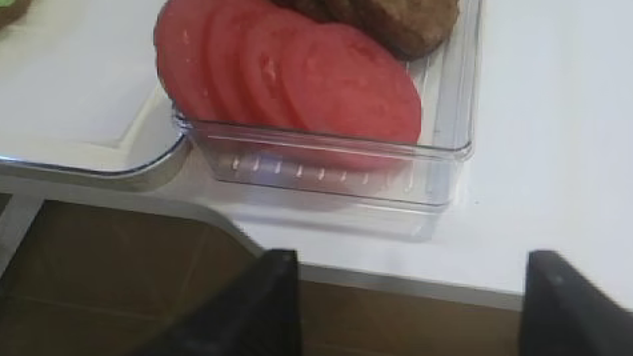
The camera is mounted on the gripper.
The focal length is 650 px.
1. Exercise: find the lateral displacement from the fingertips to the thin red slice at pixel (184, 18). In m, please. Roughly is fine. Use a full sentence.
The lateral shift required before the jaws line up with the thin red slice at pixel (184, 18) is 0.10 meters to the left.
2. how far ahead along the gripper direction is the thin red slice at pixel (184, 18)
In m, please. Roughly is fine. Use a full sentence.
The forward distance from the fingertips along the gripper's axis to the thin red slice at pixel (184, 18) is 0.19 meters.
